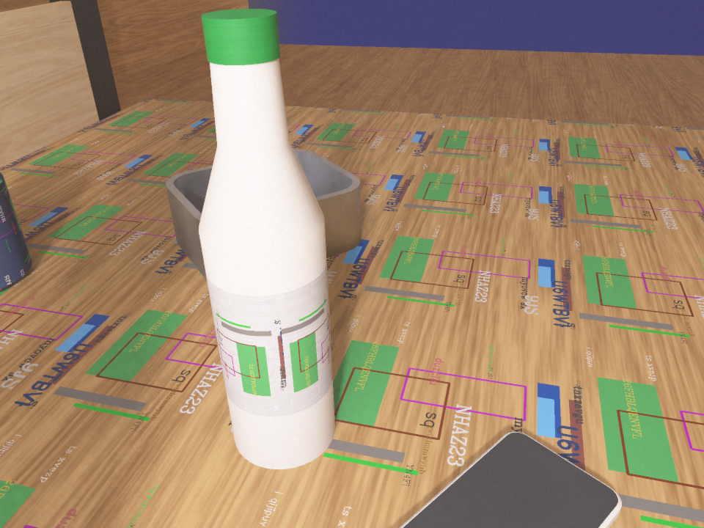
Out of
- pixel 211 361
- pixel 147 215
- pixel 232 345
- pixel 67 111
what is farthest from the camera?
pixel 67 111

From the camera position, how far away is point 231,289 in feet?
0.896

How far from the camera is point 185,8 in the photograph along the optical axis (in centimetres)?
441.3

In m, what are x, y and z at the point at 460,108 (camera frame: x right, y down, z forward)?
(0.574, -0.821, 3.129)

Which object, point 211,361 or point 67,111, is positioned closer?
point 211,361

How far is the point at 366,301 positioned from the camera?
0.472m

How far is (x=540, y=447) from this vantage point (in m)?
0.328

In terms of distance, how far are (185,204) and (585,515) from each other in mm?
371

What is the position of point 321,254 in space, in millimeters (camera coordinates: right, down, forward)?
(-15, -5, 284)

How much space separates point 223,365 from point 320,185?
31.8 centimetres

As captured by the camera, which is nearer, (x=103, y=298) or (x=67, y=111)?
(x=103, y=298)

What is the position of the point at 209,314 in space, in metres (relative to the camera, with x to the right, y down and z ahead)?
(-0.110, 0.039, 0.460)

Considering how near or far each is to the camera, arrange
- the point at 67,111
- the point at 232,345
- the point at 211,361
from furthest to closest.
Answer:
the point at 67,111 → the point at 211,361 → the point at 232,345

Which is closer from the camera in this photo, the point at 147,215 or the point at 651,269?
the point at 651,269

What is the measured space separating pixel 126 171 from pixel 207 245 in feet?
1.701

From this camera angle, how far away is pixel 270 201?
257 mm

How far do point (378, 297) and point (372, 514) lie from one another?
0.658 ft

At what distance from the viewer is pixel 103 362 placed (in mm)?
413

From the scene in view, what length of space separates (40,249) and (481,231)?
0.418m

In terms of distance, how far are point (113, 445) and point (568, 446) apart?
263 mm

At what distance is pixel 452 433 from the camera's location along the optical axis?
1.146 feet

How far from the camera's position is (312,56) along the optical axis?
4.399 meters

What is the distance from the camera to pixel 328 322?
12.25 inches
